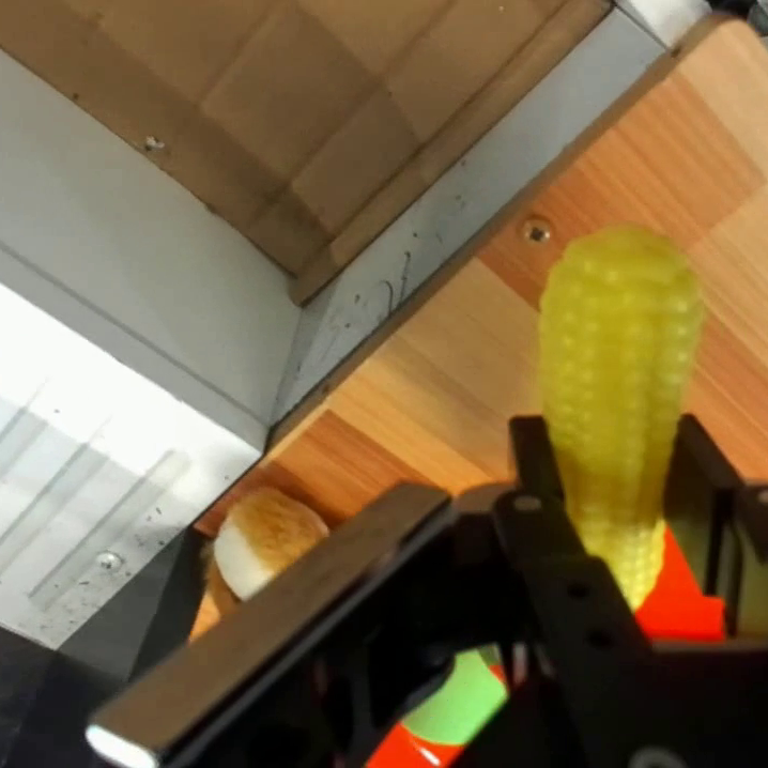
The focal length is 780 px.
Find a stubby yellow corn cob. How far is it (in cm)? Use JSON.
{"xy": [621, 306], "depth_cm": 13.7}
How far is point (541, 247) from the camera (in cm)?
18.7
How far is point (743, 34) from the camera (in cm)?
16.1
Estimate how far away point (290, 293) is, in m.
0.29
